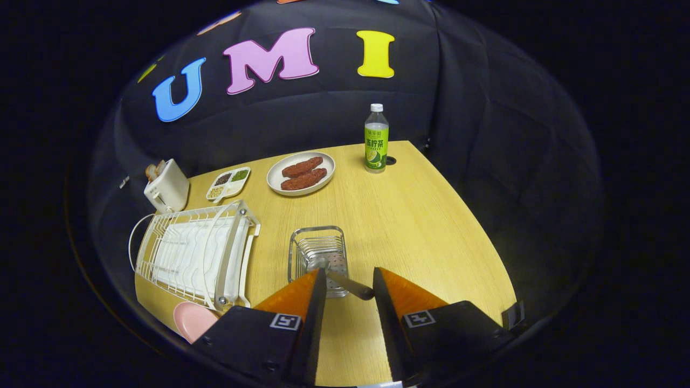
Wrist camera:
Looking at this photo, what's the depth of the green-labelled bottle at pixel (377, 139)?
16.0 in.

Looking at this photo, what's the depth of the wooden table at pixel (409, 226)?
13.3 in.

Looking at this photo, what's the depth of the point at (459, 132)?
25.4 in.

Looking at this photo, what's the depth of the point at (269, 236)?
13.4 in.

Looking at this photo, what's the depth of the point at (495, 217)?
23.0 in.

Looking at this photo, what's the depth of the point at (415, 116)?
27.5 in.

